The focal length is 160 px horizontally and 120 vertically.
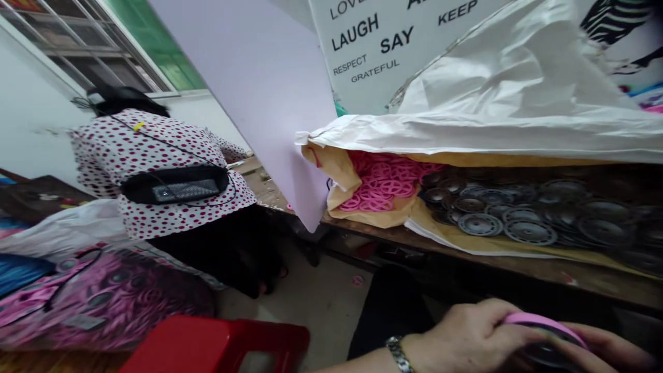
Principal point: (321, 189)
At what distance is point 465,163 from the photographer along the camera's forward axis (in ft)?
1.126

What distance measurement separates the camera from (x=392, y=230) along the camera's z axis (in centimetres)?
39.8

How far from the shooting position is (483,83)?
1.628ft

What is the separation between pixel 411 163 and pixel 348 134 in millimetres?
331

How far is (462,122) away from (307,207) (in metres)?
0.353

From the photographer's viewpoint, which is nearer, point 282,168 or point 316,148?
point 282,168

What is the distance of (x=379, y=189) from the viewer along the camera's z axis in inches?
20.61

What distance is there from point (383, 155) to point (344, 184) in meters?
0.272

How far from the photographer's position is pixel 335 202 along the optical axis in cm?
48.7

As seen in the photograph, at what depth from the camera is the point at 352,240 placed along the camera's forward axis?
3.431 feet

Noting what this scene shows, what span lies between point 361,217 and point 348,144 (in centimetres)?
24.3

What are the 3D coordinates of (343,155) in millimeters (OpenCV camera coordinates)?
(57, -118, 437)

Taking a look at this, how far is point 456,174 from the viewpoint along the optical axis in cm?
44.4

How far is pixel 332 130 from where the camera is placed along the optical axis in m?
0.335

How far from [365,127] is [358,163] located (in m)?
0.270

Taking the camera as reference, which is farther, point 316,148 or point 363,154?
point 363,154

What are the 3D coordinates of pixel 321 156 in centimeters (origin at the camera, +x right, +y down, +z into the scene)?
(0.0, -10.6, 40.8)

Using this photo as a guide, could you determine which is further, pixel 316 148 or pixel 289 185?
pixel 316 148

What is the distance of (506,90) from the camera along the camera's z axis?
418 mm

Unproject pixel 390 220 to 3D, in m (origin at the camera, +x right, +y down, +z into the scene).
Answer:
(0.166, 0.100, 0.398)

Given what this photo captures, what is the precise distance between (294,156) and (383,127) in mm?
202
